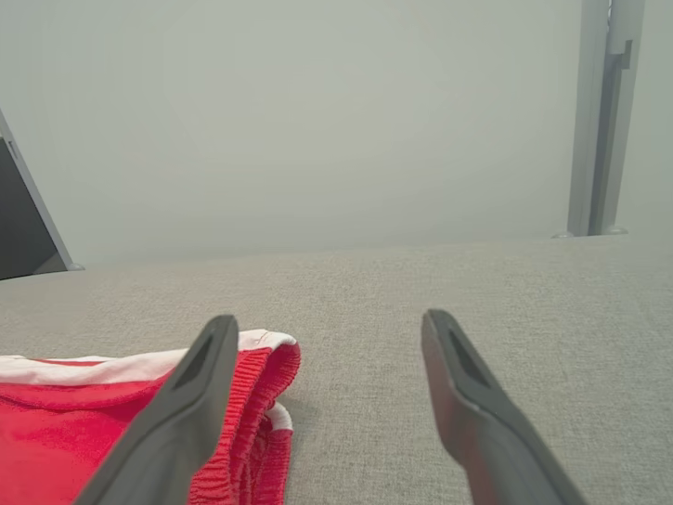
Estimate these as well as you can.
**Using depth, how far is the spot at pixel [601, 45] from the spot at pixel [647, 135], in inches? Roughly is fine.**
6

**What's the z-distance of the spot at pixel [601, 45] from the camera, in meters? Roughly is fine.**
0.62

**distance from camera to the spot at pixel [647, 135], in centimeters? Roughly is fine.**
65

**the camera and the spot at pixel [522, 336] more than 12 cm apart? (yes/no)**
yes

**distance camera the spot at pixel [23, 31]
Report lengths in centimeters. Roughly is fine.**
75

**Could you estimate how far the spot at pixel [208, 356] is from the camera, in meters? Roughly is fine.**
0.09

